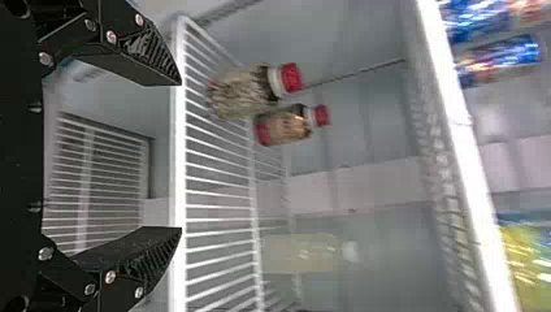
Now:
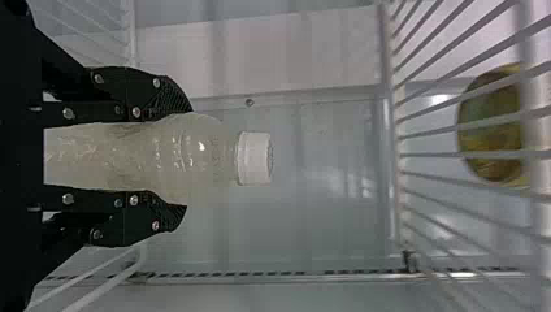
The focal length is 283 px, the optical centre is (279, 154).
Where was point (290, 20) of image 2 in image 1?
[370, 167]
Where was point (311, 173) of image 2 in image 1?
[393, 253]
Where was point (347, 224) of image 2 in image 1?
[421, 287]
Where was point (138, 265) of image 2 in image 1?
[298, 306]
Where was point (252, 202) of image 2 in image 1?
[359, 271]
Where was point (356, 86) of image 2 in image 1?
[414, 202]
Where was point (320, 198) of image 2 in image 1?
[401, 269]
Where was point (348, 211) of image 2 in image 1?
[421, 278]
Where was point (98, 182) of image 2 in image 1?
[302, 264]
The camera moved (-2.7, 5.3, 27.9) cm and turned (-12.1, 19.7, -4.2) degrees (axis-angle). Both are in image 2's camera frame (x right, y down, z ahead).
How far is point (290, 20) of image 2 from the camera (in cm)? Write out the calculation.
Match in image 1: (370, 167)
Lens distortion: small
Corrected for the turn = (370, 167) rotated by (12.1, -19.7, 4.2) degrees = (271, 110)
Disparity in y = 110 − 20 = 90 px
Pixels from centre = 110 − 154 = -44 px
Depth = (focal length × move down − pixels from centre × move ahead) / disparity = (283 × 5.3 − (-44) × 27.9) / 90 = (1499.9 − (-1227.6)) / 90 = 2727.5 / 90 = 30.3 cm
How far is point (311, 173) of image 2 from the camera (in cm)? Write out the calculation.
Match in image 1: (393, 253)
Lens distortion: small
Corrected for the turn = (393, 253) rotated by (12.1, -19.7, 4.2) degrees = (283, 189)
Disparity in x = 283 − 311 = -28 px
Pixels from centre = 283 − 279 = 4 px
Depth = (focal length × move right − pixels from centre × move ahead) / disparity = (283 × (-2.7) − 4 × 27.9) / (-28) = (-764.1 − 111.6) / (-28) = -875.7 / (-28) = 31.3 cm
